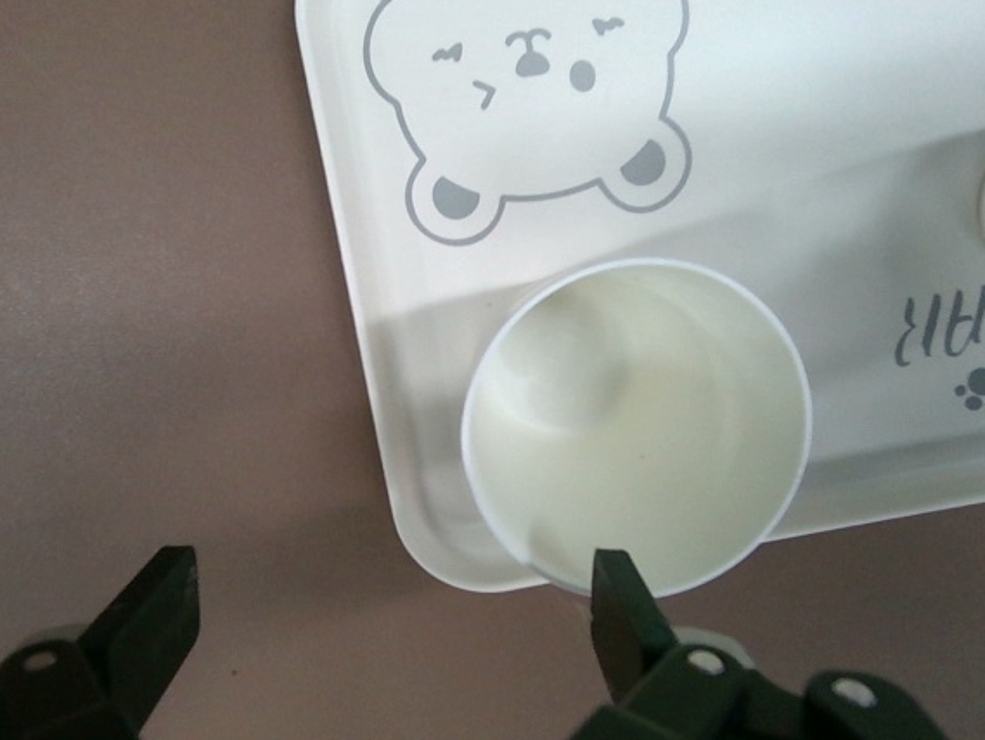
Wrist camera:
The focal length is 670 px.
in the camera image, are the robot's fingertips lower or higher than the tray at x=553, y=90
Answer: Lower
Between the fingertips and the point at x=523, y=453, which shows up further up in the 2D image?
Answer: The point at x=523, y=453
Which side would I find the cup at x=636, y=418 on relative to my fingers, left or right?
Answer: Right
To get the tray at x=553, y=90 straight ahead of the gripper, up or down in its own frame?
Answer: Up
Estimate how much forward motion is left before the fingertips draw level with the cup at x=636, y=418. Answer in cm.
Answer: About 5.7 cm
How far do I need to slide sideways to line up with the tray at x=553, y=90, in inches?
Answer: Right by 1.9 in
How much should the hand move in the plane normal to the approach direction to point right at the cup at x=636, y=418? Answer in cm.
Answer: Right by 7.5 cm and up by 2.9 cm
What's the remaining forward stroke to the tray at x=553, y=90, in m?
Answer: About 0.062 m
